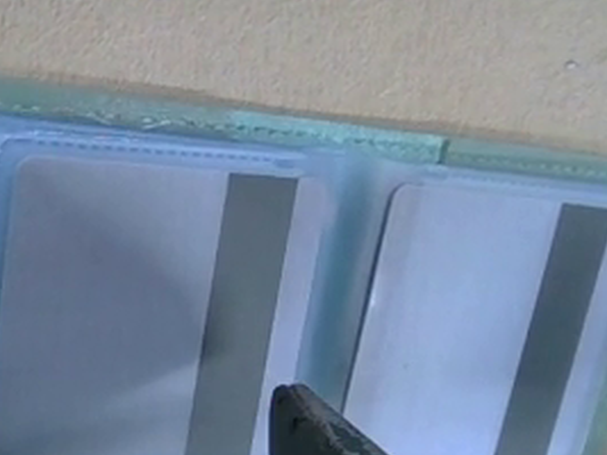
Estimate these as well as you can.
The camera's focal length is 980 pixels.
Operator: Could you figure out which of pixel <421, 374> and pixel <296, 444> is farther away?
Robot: pixel <421, 374>
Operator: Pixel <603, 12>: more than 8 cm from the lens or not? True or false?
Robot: true
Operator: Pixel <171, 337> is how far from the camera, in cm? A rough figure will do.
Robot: 16
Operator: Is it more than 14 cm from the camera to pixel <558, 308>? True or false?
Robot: true
